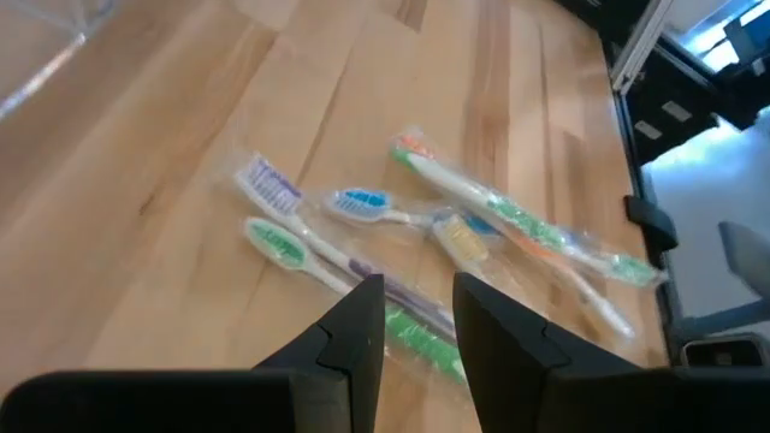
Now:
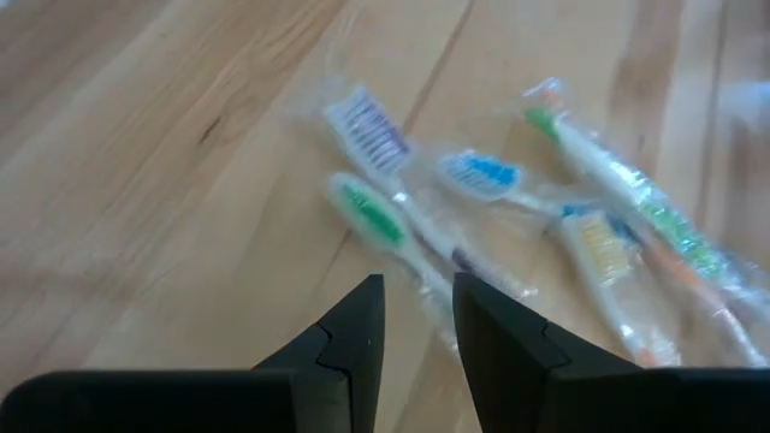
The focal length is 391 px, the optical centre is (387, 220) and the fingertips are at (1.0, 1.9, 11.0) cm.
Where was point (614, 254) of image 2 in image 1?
[474, 243]
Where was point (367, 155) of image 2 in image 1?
[269, 202]
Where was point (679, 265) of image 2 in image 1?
[531, 245]
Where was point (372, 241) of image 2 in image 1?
[284, 264]
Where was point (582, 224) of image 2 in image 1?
[446, 226]
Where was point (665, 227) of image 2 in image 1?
[512, 218]
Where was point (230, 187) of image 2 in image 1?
[168, 242]
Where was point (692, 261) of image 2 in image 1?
[541, 241]
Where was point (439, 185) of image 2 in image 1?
[329, 216]
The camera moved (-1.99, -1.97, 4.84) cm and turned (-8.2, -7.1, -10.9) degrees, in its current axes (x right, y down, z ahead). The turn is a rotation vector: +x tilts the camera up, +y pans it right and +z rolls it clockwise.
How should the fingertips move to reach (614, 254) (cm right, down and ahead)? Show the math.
Same point in image 1: (474, 243)
Lens distortion: small
With the camera's turn undone = (474, 243) rotated by (8.2, 7.1, 10.9) degrees = (525, 208)
Shift in x = 525 - 614 = -89 px
Pixels from centre = 525 - 387 = 138 px
Depth = (focal length · move right - pixels from centre · move ahead) / shift = (391 · (-1.99) - 138 · 4.84) / (-89) = (-778.09 - 667.92) / (-89) = -1446.01 / (-89) = 16.2 cm
Right of the camera = (x - centre x) · depth / focal length = (614 - 387) · 16.2 / 391 = 9.4 cm
Down from the camera = (y - centre y) · depth / focal length = (254 - 220) · 16.2 / 391 = 1.4 cm
Offset = (right, down, depth) - fingertips = (9.4, 1.4, 16.2) - (1.0, 1.9, 11.0) = (8.4, -0.5, 5.2) cm
Between the fingers? no
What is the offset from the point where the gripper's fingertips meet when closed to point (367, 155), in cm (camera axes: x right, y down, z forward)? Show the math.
Same point in image 1: (269, 202)
Lens distortion: small
With the camera's turn undone = (269, 202) rotated by (8.2, 7.1, 10.9) degrees = (329, 129)
Shift in x = 329 - 367 = -38 px
Pixels from centre = 329 - 387 = -58 px
Depth = (focal length · move right - pixels from centre · move ahead) / shift = (391 · (-1.99) - (-58) · 4.84) / (-38) = (-778.09 - (-280.72)) / (-38) = -497.37 / (-38) = 13.1 cm
Right of the camera = (x - centre x) · depth / focal length = (367 - 387) · 13.1 / 391 = -0.7 cm
Down from the camera = (y - centre y) · depth / focal length = (155 - 220) · 13.1 / 391 = -2.2 cm
Offset = (right, down, depth) - fingertips = (-0.7, -2.2, 13.1) - (1.0, 1.9, 11.0) = (-1.7, -4.1, 2.1) cm
Between the fingers? no
